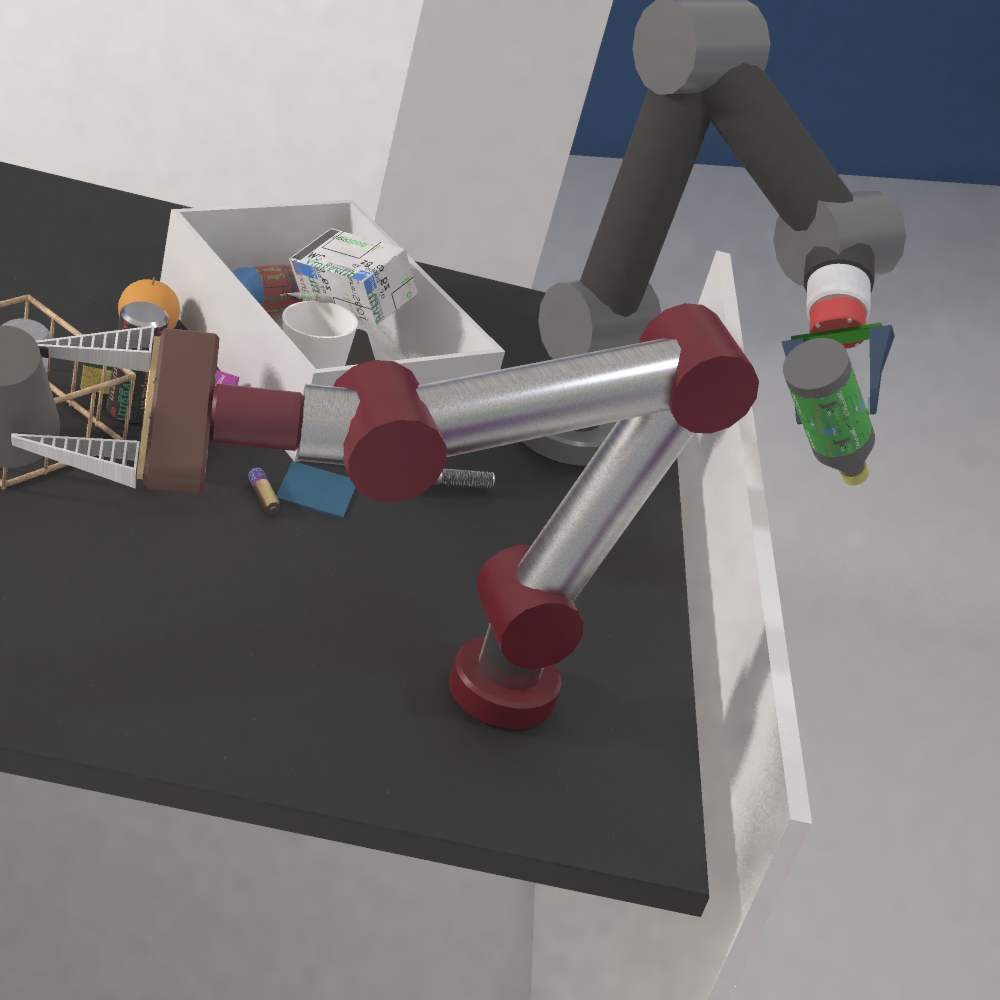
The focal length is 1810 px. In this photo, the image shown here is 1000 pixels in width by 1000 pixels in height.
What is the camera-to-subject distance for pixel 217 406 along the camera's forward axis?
1454mm

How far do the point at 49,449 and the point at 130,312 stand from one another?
0.578 meters

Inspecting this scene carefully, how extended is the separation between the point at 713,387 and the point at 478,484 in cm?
54.9

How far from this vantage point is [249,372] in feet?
6.960

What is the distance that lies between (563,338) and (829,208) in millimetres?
351

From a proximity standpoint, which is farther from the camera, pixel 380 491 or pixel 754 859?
pixel 754 859

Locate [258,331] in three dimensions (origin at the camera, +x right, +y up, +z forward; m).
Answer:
(-0.279, 0.195, 2.088)

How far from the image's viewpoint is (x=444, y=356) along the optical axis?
82.55 inches

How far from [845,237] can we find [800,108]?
3.667 m

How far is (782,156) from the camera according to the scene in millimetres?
1958

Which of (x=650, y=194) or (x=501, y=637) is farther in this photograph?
(x=650, y=194)

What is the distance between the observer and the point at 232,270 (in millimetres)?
2330

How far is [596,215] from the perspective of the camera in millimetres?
4982

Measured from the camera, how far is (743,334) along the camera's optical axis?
460.0 cm

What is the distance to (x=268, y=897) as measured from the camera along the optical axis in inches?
105.63

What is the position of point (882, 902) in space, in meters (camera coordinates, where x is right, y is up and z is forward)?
(0.635, -0.668, 2.996)

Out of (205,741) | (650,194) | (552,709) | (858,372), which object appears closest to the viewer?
(205,741)
